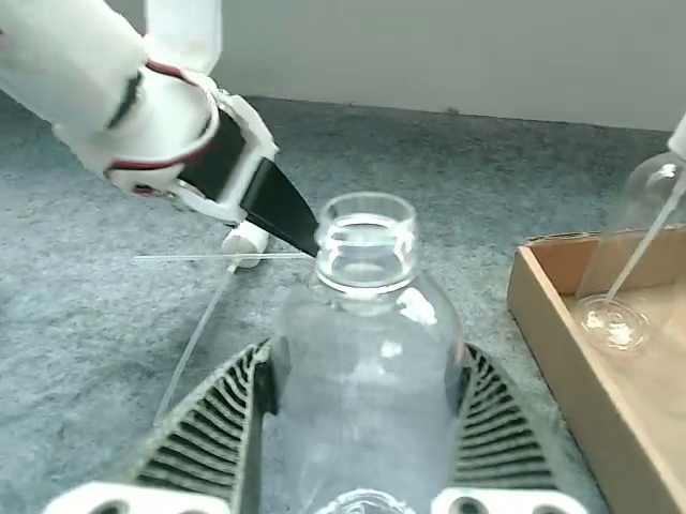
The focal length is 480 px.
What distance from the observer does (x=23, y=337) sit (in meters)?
0.251

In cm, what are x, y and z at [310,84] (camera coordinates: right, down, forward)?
(-4.2, -16.0, 44.6)

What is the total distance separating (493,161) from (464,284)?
13.8 centimetres

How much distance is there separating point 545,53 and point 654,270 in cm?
24.3

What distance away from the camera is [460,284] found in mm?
277

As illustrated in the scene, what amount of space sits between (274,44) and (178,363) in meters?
0.307

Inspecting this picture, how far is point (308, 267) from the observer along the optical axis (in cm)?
29.0

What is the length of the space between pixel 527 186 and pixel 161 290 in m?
0.255

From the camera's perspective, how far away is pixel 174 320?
0.853 ft

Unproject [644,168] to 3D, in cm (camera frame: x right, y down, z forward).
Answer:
(11.7, -3.6, 19.7)

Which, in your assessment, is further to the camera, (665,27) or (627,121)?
(627,121)

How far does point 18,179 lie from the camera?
36.3cm

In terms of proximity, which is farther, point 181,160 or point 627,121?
point 627,121

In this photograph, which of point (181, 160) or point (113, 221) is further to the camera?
point (113, 221)

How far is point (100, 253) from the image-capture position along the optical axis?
30.0 cm

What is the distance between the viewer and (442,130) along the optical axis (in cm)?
40.8

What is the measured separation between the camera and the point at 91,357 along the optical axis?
0.794ft
